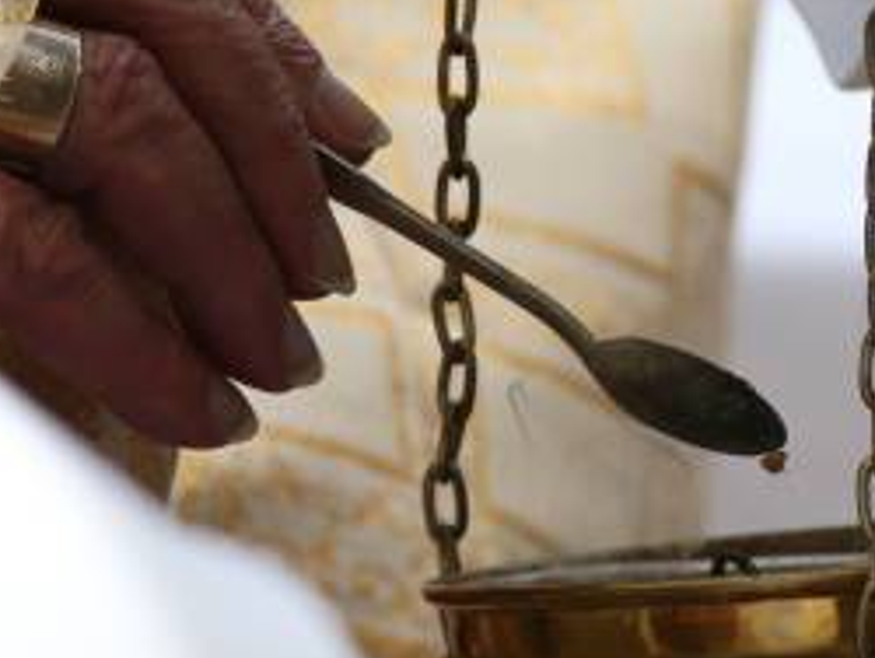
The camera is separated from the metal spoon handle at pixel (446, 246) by 77 cm.
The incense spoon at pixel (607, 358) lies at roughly 79 cm from the camera.
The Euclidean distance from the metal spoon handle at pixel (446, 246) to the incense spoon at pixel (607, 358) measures 4 cm.
